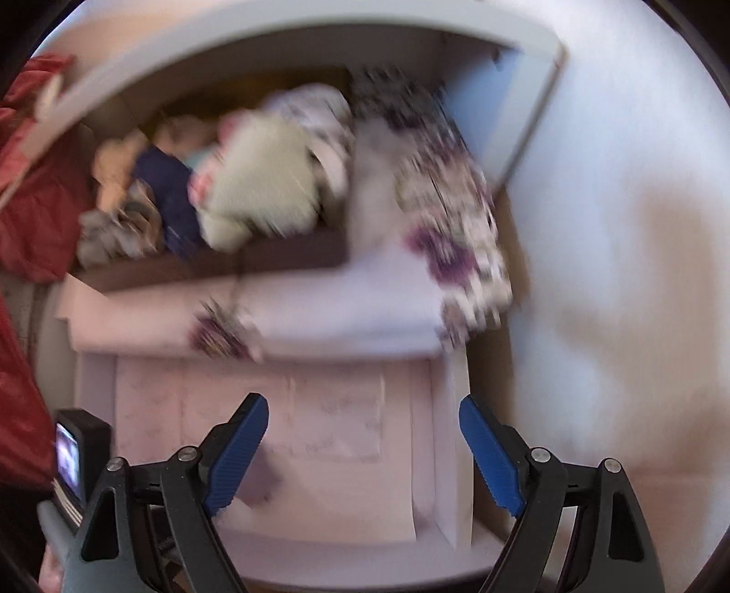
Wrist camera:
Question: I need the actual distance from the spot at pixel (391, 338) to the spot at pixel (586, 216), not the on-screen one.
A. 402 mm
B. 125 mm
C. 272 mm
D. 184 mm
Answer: D

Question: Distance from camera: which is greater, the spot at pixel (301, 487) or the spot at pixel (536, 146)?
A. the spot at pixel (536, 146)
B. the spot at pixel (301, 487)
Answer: B

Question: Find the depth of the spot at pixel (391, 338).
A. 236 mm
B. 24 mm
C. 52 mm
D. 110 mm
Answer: A

